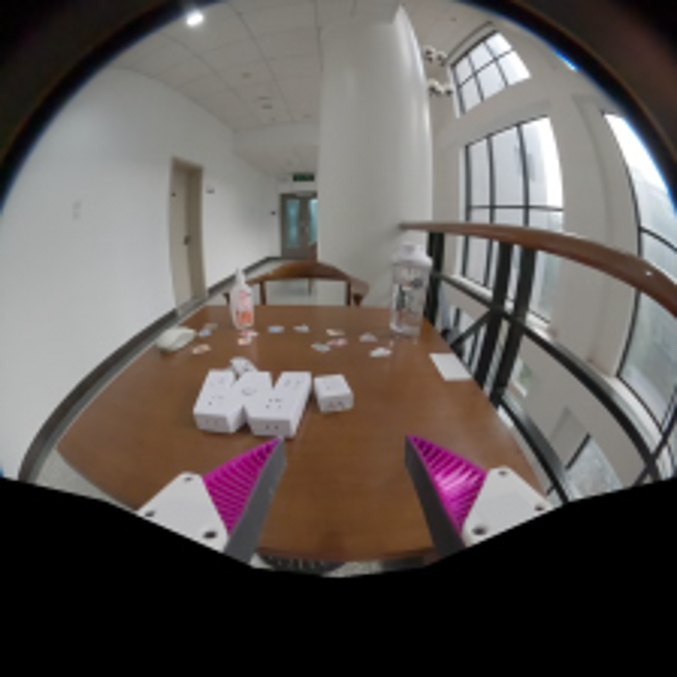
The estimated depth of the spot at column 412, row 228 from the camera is 1286 mm.
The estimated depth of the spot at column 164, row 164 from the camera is 2112 mm.
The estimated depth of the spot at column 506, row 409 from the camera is 504 mm.
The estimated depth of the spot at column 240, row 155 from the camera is 4290 mm.
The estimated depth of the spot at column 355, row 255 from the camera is 1626 mm.
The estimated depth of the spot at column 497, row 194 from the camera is 4315 mm.
